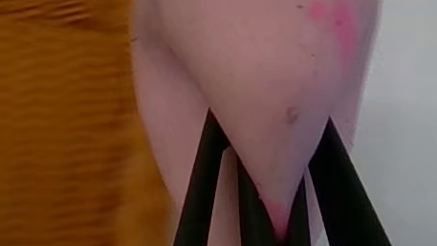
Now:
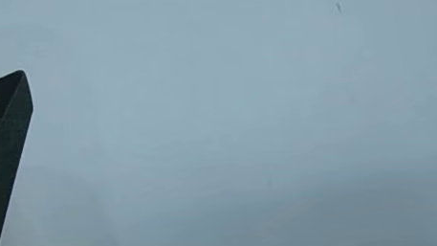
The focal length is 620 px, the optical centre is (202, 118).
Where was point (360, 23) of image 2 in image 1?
out of view
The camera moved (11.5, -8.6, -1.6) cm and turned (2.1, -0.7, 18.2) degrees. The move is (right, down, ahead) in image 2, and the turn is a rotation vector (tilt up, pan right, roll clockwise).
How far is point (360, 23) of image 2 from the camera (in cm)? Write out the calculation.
Match in image 1: out of view, so can't triangulate
Depth ≈ 29.2 cm
